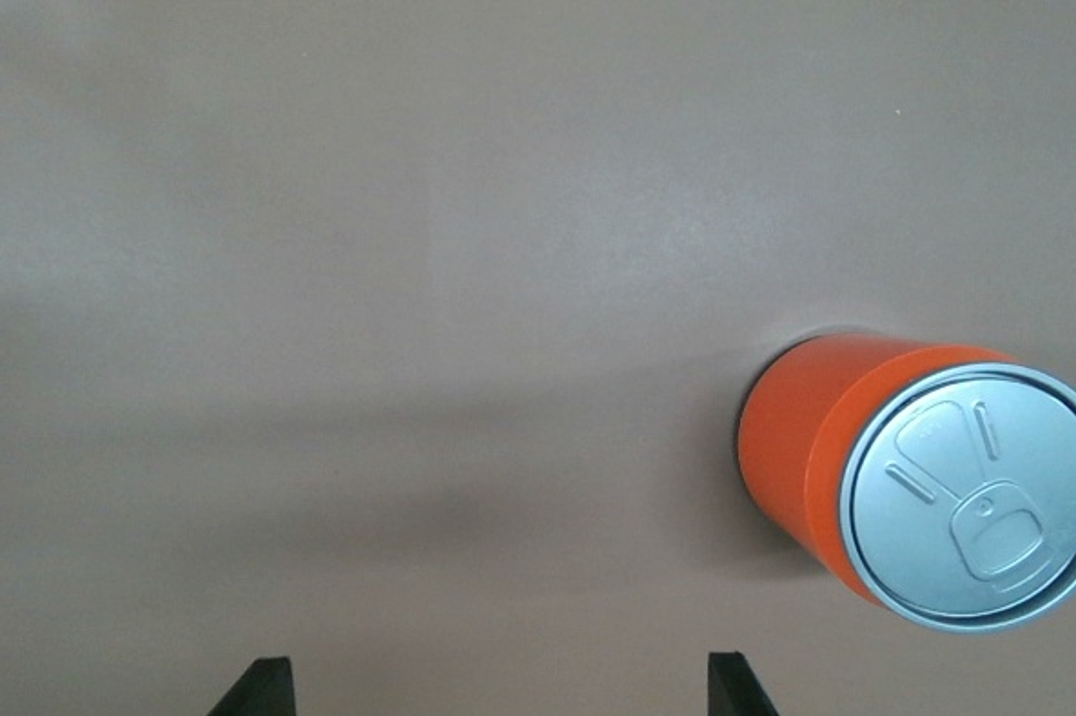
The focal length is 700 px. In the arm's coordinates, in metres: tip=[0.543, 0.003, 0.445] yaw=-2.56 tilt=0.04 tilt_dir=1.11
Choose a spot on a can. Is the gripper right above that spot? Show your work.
Can: at (946, 474)
Spot straight below the gripper: (547, 407)
Offset right in the picture ≈ 0.240 m
Offset up in the picture ≈ -0.015 m
Picture right, in the arm's axes = (cos(yaw), sin(yaw)) = (cos(-2.56), sin(-2.56)) = (-0.836, -0.549)
Picture up, in the arm's axes = (-sin(yaw), cos(yaw)) = (0.549, -0.836)
Move = offset right × picture right + offset up × picture up = 0.240 × (-0.836, -0.549) + (-0.015) × (0.549, -0.836) = (-0.209, -0.119) m
Goal = tip + move = (0.543, 0.003) + (-0.209, -0.119) = (0.334, -0.116) m
Length of the move = √((-0.209)² + (-0.119)²) = 0.241 m
Lined up (within 0.02 m)? 0.241 ≥ 0.02, so no
